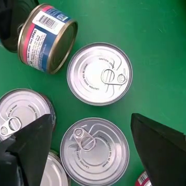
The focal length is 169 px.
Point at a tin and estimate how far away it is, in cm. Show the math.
Position in the image: (94, 146)
Opposite edges: (60, 151), (128, 151)
Apparent size = 128 − 60 = 68 px
True size ≈ 8.5 cm
Distance = focal length × true size ÷ apparent size = 169 × 8.5 ÷ 68 = 21.1 cm
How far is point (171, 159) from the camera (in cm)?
6.8
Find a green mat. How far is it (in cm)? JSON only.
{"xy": [158, 67], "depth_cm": 24.4}
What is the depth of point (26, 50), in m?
0.197
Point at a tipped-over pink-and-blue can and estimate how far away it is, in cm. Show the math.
Position in the image: (45, 38)
Opposite edges: (32, 66), (60, 11)
Apparent size = √((60 − 32)² + (66 − 11)²) = 62 px
True size ≈ 7.5 cm
Distance = focal length × true size ÷ apparent size = 169 × 7.5 ÷ 62 = 20.4 cm
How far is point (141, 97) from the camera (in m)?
0.241
